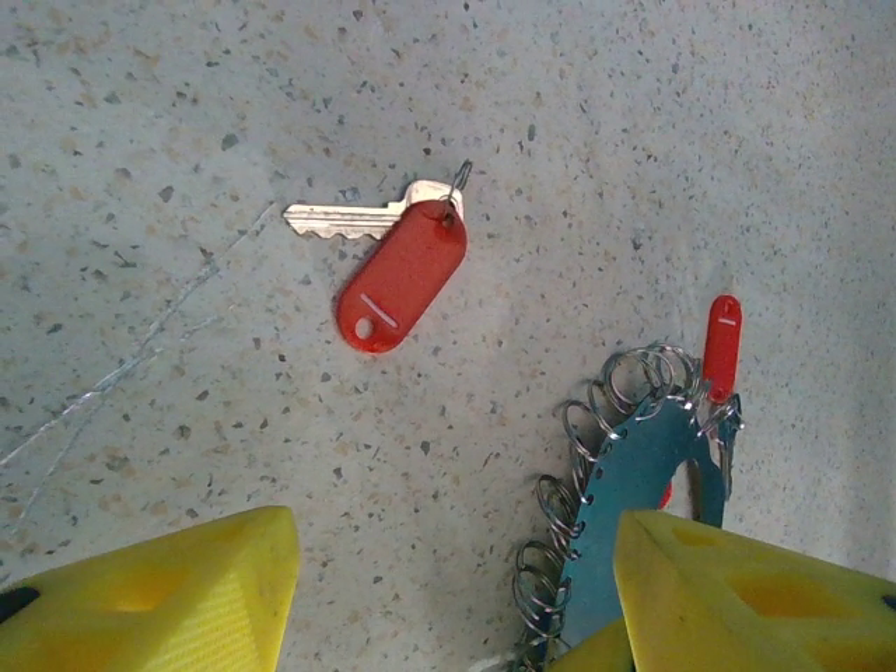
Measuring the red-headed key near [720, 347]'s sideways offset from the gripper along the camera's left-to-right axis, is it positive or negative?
Positive
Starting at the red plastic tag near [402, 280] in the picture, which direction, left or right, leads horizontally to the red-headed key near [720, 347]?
Right
